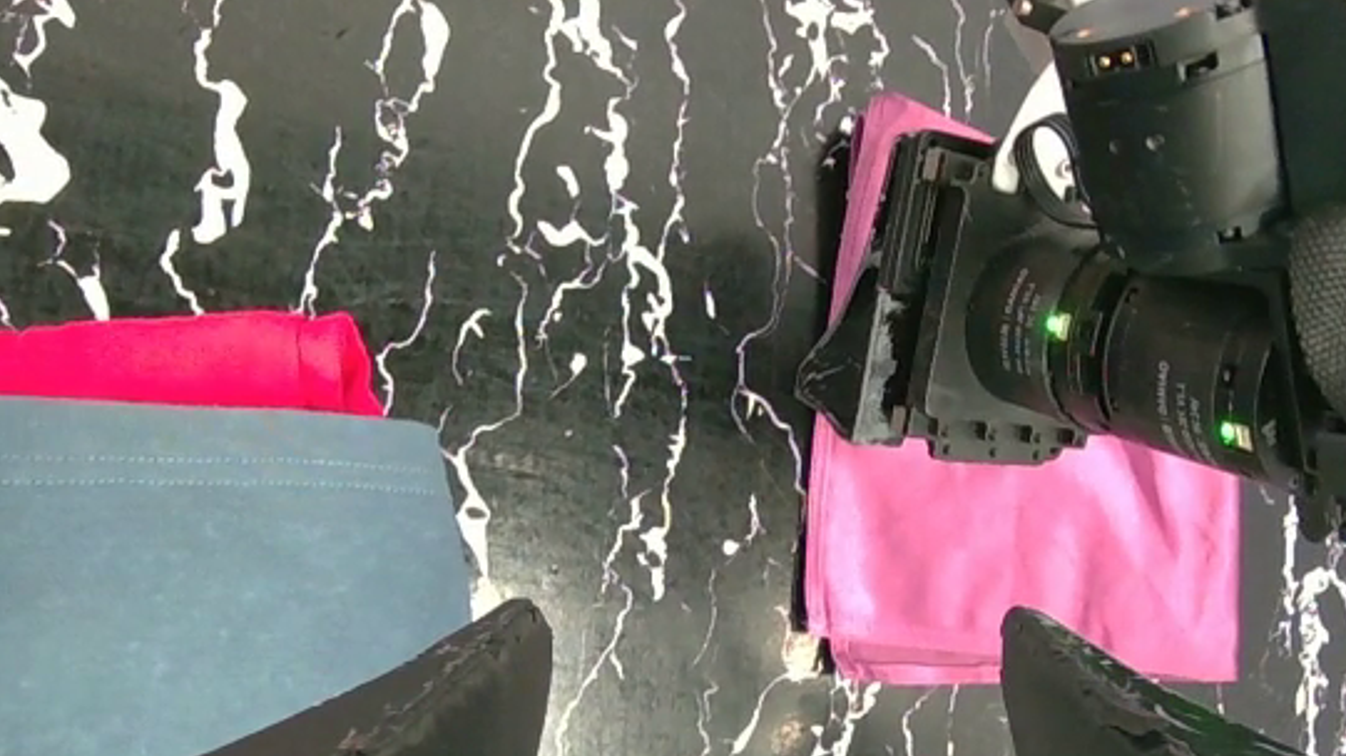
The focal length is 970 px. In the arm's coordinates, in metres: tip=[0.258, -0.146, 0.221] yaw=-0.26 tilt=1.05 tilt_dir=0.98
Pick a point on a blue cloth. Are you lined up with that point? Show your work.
Blue cloth: pixel (212, 568)
Where the gripper would land, going straight down: (487, 607)
Error right in the picture ≈ -0.082 m
Error up in the picture ≈ 0.011 m
Picture right, in the arm's axes = (cos(yaw), sin(yaw)) = (cos(-0.26), sin(-0.26)) = (0.966, -0.257)
Picture up, in the arm's axes = (-sin(yaw), cos(yaw)) = (0.257, 0.966)
Move = error right × picture right + error up × picture up = -0.082 × (0.966, -0.257) + 0.011 × (0.257, 0.966) = (-0.076, 0.032) m
New position = tip + move = (0.258, -0.146) + (-0.076, 0.032) = (0.182, -0.114) m
Distance to move = √((-0.076)² + 0.032²) = 0.082 m
Lined up (within 0.02 m)? 0.082 ≥ 0.02, so no
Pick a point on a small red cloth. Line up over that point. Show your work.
Small red cloth: pixel (225, 359)
Where the gripper would land, going straight down: (487, 607)
Error right in the picture ≈ -0.082 m
Error up in the picture ≈ 0.069 m
Picture right, in the arm's axes = (cos(yaw), sin(yaw)) = (cos(-0.26), sin(-0.26)) = (0.966, -0.257)
Picture up, in the arm's axes = (-sin(yaw), cos(yaw)) = (0.257, 0.966)
Move = error right × picture right + error up × picture up = -0.082 × (0.966, -0.257) + 0.069 × (0.257, 0.966) = (-0.061, 0.088) m
New position = tip + move = (0.258, -0.146) + (-0.061, 0.088) = (0.197, -0.058) m
Distance to move = √((-0.061)² + 0.088²) = 0.107 m
Already lined up (within 0.02 m)? 0.107 ≥ 0.02, so no
